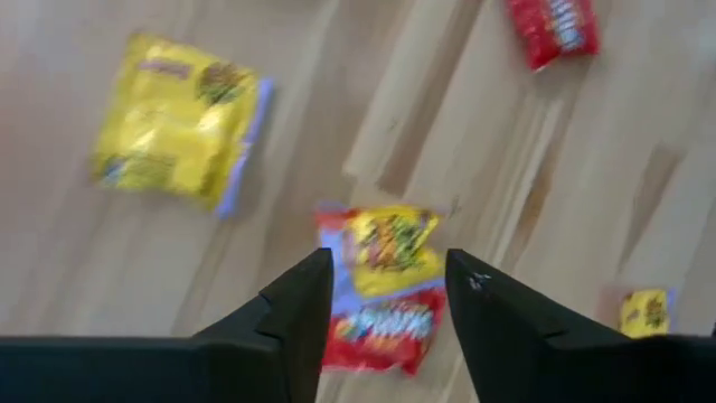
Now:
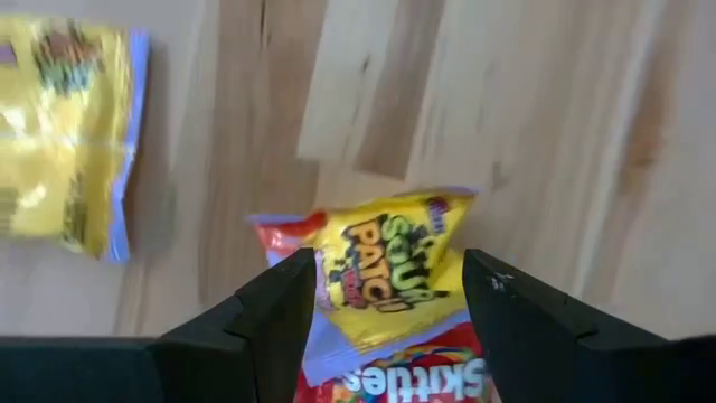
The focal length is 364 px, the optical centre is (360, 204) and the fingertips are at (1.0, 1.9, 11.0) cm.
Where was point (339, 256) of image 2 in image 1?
[366, 234]
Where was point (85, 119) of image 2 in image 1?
[225, 122]
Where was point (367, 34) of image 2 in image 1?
[398, 105]
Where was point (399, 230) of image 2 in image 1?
[404, 223]
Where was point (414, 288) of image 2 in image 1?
[407, 258]
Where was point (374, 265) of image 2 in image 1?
[387, 242]
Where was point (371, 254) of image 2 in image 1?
[387, 235]
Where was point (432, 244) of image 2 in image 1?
[420, 234]
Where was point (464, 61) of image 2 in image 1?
[448, 134]
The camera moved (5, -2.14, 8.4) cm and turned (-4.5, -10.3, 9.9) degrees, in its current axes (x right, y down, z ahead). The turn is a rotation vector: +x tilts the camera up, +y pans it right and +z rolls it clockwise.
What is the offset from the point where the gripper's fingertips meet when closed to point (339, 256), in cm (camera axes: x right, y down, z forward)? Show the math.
Same point in image 1: (366, 234)
Lens distortion: small
Without the rotation = (366, 234) rotated by (4.5, 10.3, -9.9) degrees = (435, 199)
Shift in x = 435 - 339 = 96 px
Pixels from centre = 435 - 360 = 75 px
Depth = (focal length * move right - pixels from centre * move ahead) / shift = (364 * 5 - 75 * 8.4) / 96 = (1820 - 630) / 96 = 1190 / 96 = 12.4 cm
Right of the camera = (x - centre x) * depth / focal length = (339 - 360) * 12.4 / 364 = -0.7 cm
Down from the camera = (y - centre y) * depth / focal length = (256 - 204) * 12.4 / 364 = 1.8 cm
From the fingertips = (right, down, depth) - fingertips = (-0.7, 1.8, 12.4) - (1.0, 1.9, 11.0) = (-1.7, -0.1, 1.4) cm
Is that point where the fingertips would close? maybe
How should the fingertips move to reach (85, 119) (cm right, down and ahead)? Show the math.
Same point in image 1: (225, 122)
Lens distortion: small
Without the rotation = (225, 122) rotated by (4.5, 10.3, -9.9) degrees = (280, 115)
Shift in x = 280 - 85 = 195 px
Pixels from centre = 280 - 360 = -80 px
Depth = (focal length * move right - pixels from centre * move ahead) / shift = (364 * 5 - (-80) * 8.4) / 195 = (1820 - (-672)) / 195 = 2492 / 195 = 12.8 cm
Right of the camera: about -9.8 cm
Down from the camera: about -3.1 cm
From the fingertips = (right, down, depth) - fingertips = (-9.8, -3.1, 12.8) - (1.0, 1.9, 11.0) = (-10.8, -5.0, 1.8) cm
Is that point where the fingertips would close? no
